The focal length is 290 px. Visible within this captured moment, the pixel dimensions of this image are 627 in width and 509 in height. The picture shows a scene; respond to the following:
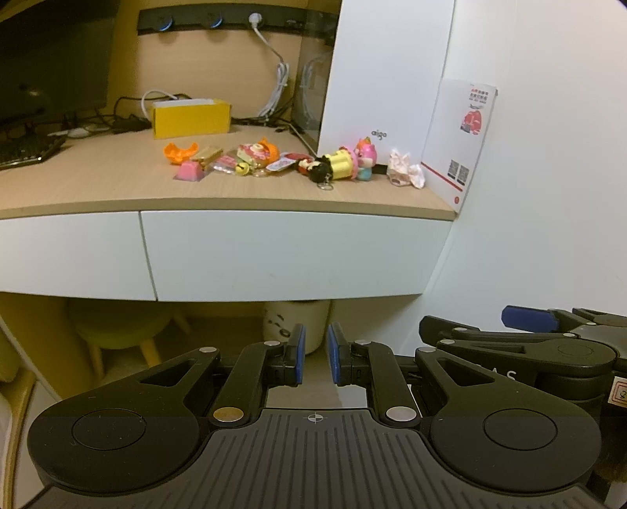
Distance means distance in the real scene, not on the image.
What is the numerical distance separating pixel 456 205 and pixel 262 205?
0.30m

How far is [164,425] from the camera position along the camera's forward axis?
0.173ft

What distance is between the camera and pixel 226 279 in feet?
1.35

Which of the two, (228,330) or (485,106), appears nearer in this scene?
(485,106)

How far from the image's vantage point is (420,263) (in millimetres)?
469

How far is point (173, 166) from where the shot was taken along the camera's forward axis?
1.360 feet

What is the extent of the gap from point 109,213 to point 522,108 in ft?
1.79

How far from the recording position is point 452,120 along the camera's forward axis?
1.309 ft

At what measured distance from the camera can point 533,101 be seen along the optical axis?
0.24 meters

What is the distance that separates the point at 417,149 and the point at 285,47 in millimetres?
477

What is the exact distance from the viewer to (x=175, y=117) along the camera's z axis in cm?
54.7

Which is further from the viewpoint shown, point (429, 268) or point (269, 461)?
point (429, 268)

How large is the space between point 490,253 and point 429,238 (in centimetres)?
10.8

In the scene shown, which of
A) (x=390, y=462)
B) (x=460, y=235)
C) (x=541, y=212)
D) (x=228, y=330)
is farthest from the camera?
(x=228, y=330)

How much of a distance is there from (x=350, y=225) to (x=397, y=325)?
12.51 inches

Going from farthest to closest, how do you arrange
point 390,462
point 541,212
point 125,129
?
1. point 125,129
2. point 541,212
3. point 390,462

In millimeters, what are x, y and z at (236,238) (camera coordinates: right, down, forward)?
(-90, -30, 376)

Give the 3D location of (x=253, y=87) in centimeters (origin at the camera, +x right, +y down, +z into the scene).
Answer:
(-14.2, -47.3, 69.8)

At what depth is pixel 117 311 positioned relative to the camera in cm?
70.5

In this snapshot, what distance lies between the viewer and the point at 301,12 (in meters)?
0.57

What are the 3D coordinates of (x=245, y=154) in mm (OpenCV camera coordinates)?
(-94, -166, 435)

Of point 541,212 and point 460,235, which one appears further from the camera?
point 460,235

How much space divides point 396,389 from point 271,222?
1.057ft
